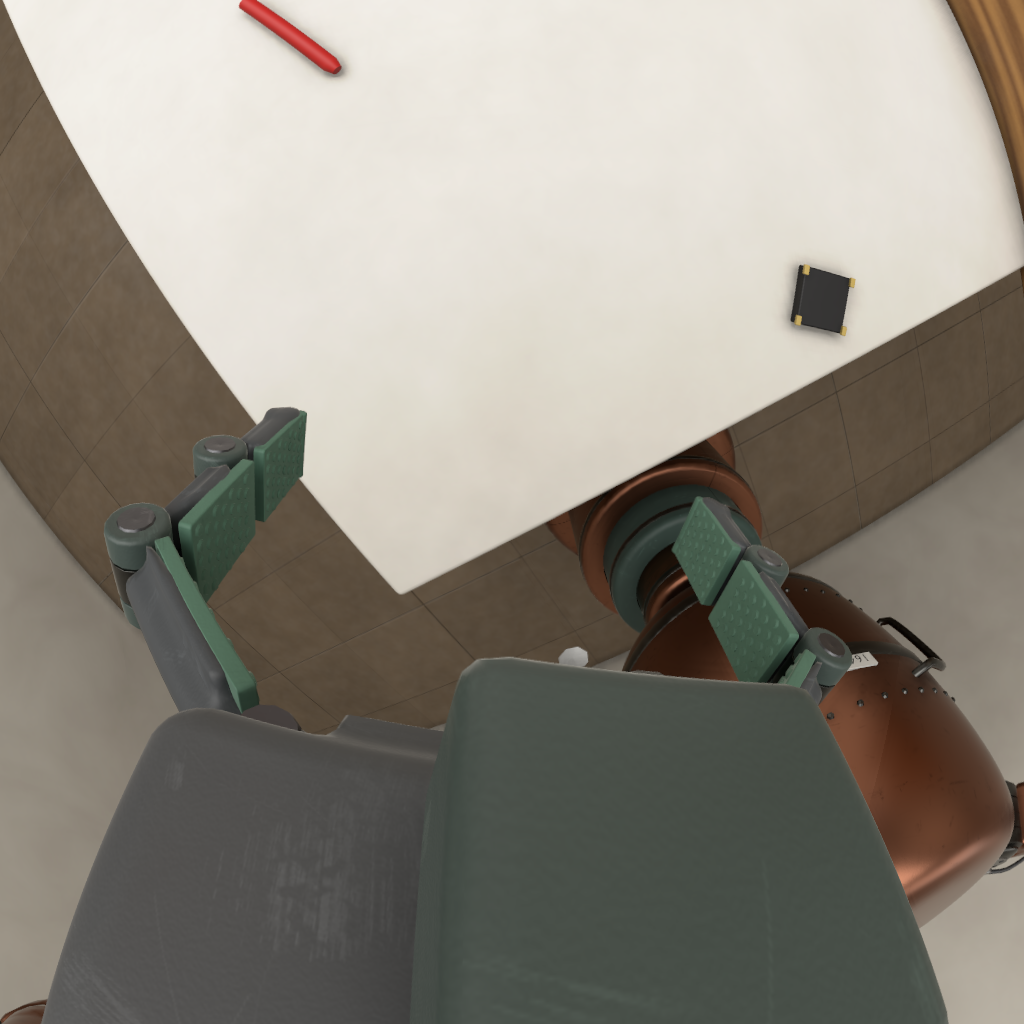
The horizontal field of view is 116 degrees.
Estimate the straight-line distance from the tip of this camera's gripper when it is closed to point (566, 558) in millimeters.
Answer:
1360

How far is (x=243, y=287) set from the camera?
40.2 centimetres

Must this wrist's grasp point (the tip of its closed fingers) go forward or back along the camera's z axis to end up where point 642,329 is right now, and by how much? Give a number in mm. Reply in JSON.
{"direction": "forward", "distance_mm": 267}

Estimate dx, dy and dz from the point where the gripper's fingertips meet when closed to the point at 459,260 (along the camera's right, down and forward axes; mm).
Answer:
(-43, -210, 232)

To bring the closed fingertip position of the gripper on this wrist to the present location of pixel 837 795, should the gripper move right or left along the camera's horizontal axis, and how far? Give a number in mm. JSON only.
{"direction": "right", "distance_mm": 27}

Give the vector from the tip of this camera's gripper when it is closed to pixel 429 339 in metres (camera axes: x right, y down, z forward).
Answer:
(-0.072, -0.148, 0.268)

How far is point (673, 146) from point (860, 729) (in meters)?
0.52

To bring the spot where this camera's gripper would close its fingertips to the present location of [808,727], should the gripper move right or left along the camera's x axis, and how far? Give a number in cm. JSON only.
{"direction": "right", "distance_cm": 2.7}

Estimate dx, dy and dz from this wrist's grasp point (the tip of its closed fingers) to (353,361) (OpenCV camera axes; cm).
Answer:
(-14.6, -13.2, 27.5)

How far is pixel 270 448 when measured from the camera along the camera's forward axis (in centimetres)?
13.1

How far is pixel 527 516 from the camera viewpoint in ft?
1.76

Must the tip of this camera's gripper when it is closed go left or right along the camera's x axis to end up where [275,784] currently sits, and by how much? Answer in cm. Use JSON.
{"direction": "left", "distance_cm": 1.9}

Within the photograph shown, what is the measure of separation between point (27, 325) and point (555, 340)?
70.20 inches

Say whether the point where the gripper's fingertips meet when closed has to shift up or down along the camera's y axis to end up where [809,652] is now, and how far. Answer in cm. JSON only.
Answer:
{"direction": "down", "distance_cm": 4.5}

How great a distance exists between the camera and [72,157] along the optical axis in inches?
31.45

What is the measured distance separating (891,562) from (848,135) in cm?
145.4

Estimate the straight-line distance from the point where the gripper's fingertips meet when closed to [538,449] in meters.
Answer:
0.33

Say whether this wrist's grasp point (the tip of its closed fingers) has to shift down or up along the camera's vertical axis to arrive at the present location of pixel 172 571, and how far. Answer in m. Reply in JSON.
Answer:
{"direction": "down", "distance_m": 0.021}

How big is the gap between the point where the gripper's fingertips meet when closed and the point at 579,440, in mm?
335

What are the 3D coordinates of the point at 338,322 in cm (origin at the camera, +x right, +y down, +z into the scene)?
(-16.0, -17.5, 42.7)
